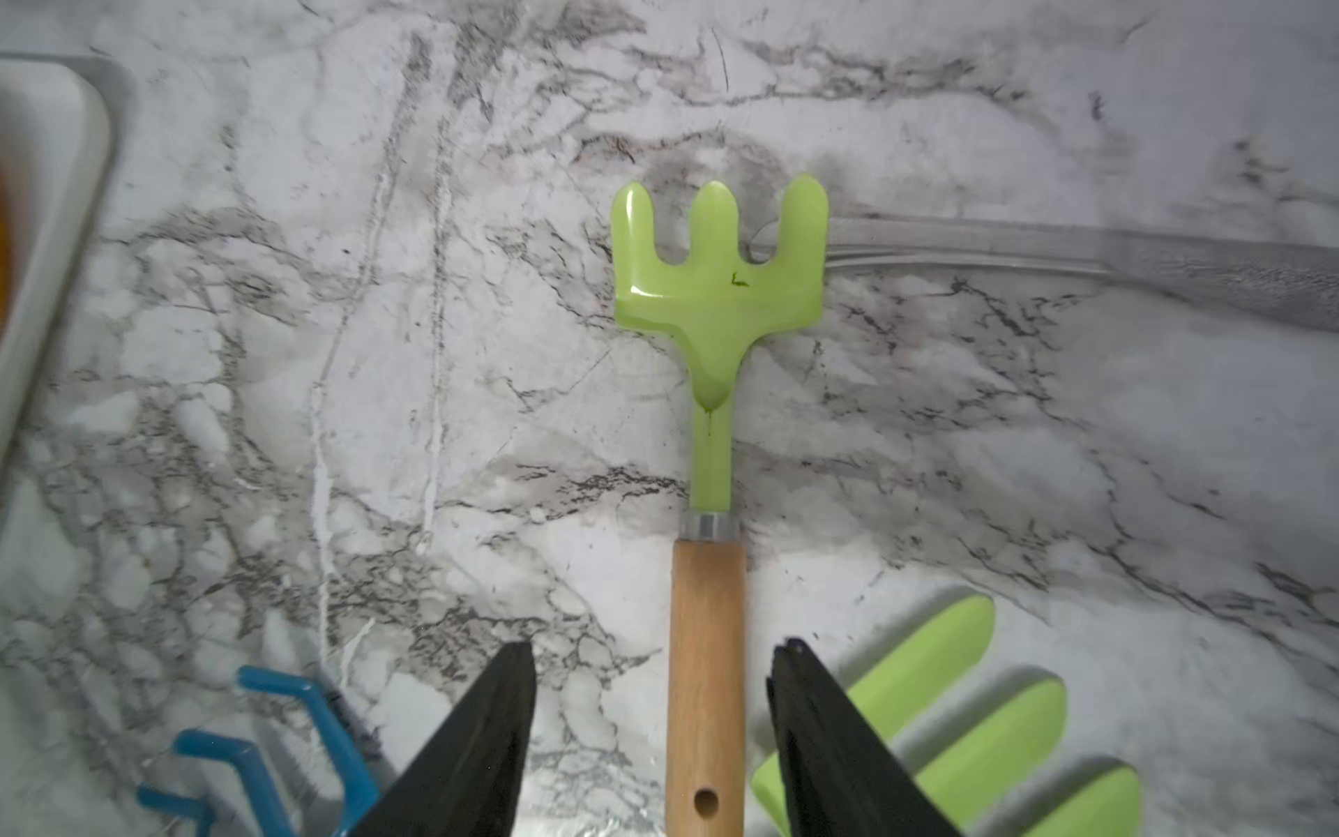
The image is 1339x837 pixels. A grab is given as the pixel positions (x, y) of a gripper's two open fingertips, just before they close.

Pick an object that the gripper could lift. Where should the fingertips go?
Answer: [[887, 593], [978, 715]]

